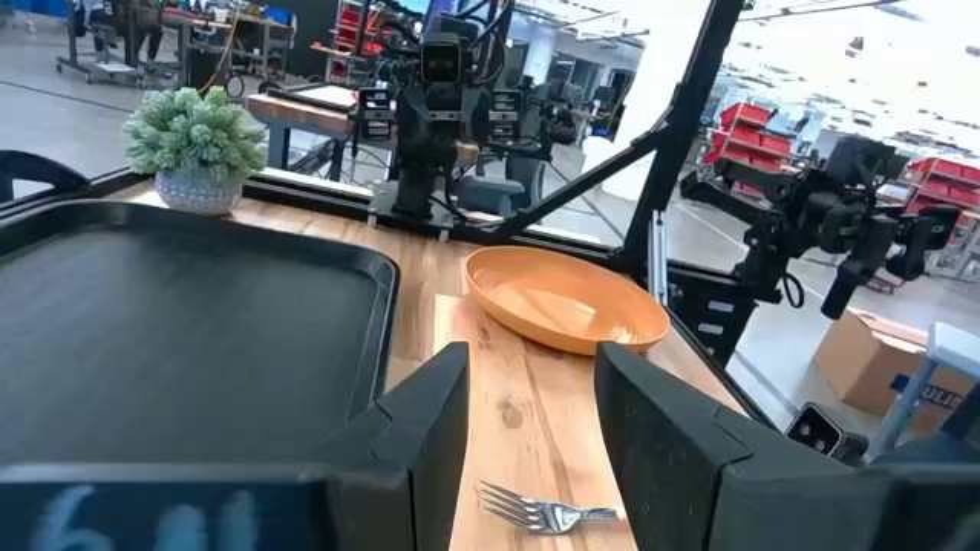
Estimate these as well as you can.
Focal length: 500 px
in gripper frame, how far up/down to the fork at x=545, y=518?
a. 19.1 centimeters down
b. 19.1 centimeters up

a.

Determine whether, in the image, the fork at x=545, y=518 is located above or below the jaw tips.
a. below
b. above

a.

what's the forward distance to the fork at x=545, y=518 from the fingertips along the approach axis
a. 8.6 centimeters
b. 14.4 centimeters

b.

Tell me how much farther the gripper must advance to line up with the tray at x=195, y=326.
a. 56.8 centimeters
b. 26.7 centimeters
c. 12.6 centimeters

b.

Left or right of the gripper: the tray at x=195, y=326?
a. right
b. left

b.

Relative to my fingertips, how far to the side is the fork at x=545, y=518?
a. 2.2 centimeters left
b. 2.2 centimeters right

b.

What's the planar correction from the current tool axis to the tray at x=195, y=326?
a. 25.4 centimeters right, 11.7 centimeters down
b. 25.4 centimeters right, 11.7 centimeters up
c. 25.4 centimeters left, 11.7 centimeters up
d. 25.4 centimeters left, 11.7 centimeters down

d.

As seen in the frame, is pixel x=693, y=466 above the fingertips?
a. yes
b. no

b.

